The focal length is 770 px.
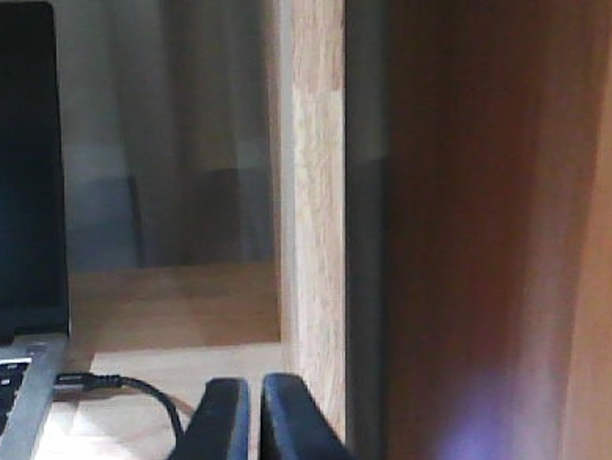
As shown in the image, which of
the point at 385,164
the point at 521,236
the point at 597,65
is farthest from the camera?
the point at 385,164

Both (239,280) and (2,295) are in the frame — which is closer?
(2,295)

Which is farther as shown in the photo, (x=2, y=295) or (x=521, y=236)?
(x=2, y=295)

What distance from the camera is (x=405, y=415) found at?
68.4cm

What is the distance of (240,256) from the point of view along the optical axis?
72.2cm

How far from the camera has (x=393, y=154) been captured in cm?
68.3

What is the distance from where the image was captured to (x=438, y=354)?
1.917 ft

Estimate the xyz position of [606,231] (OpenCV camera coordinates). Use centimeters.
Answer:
(12.0, 0.1, 32.0)

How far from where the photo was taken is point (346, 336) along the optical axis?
30.1cm

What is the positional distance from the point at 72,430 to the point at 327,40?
0.869 feet

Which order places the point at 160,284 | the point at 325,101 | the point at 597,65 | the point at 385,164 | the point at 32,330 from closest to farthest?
the point at 325,101 < the point at 597,65 < the point at 32,330 < the point at 160,284 < the point at 385,164

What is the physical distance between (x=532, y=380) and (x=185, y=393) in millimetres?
188

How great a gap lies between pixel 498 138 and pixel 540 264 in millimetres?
92

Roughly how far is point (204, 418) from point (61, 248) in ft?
1.374

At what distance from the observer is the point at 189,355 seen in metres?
0.482

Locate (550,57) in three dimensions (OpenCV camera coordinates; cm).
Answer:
(11.6, -8.2, 38.3)

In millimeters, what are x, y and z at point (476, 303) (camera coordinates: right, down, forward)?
(106, 46, 491)

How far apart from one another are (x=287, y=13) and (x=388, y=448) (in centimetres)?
53.9

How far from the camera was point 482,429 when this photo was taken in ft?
1.603

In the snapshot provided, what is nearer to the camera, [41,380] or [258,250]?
[41,380]

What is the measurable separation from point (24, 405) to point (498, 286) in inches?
10.65

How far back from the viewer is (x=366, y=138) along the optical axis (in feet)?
2.265

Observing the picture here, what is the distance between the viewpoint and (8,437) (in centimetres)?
39.0
